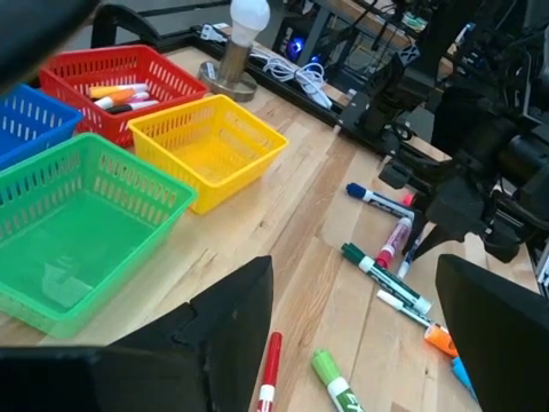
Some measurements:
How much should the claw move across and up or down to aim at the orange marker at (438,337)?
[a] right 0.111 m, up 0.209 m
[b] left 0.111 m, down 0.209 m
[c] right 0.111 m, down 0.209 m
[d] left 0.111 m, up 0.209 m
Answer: c
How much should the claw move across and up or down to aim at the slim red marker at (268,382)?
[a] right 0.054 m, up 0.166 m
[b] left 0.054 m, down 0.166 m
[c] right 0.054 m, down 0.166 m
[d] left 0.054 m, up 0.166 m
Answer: b
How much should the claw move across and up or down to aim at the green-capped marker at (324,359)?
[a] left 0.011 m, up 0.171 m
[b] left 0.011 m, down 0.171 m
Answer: b
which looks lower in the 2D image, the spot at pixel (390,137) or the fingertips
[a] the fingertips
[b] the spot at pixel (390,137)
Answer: a
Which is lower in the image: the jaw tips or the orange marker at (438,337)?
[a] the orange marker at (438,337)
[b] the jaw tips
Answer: a
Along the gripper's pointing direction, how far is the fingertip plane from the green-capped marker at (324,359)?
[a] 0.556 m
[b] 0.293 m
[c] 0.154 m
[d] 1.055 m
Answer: c
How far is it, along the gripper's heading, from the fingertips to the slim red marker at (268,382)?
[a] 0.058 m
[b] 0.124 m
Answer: b
